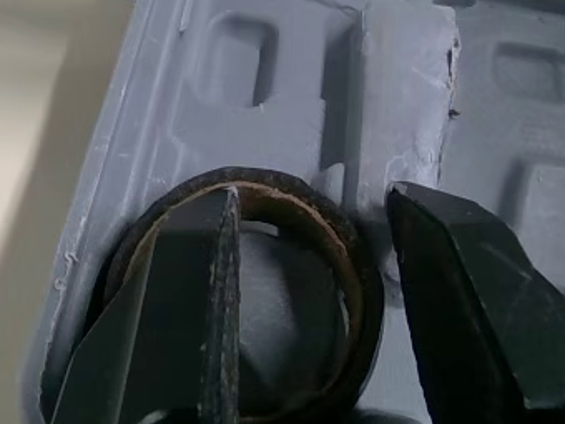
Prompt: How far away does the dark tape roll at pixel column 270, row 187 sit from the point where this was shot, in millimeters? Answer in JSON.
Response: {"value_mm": 102}

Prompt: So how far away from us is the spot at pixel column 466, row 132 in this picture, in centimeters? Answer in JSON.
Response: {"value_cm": 12.6}

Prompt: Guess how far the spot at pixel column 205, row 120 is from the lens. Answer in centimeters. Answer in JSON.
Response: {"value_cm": 11.2}

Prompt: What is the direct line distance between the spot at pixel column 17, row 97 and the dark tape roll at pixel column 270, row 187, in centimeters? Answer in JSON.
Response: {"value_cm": 5.7}

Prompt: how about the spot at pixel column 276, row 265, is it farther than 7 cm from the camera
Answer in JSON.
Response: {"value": true}

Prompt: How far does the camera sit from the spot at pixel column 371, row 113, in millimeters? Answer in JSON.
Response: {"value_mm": 110}

